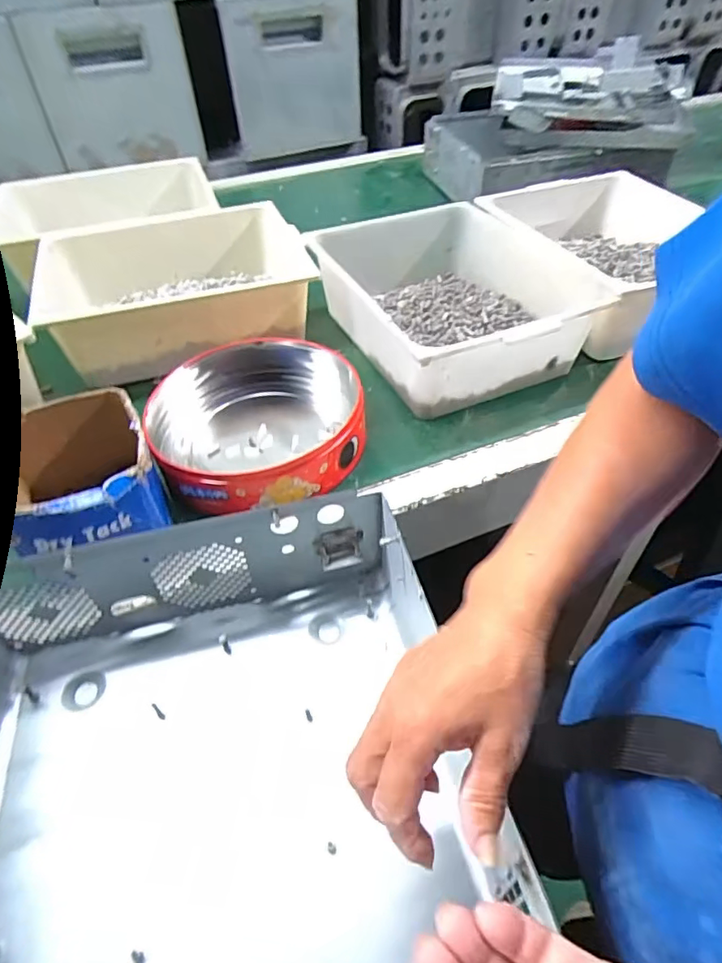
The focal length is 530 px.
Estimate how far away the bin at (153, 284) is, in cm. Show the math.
Opposite edges: (27, 319), (316, 273)
True span ~ 43.4 cm
Apparent span = sqrt((316 - 27)**2 + (319 - 273)**2) = 293 px
Depth = focal length * true span / apparent span = 530 * 43.4 / 293 = 78.5 cm
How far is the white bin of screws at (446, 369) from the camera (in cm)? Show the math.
Opposite edges: (348, 338), (576, 264)
True span ~ 33.0 cm
Apparent span = sqrt((576 - 348)**2 + (338 - 264)**2) = 240 px
Depth = focal length * true span / apparent span = 530 * 33.0 / 240 = 72.9 cm
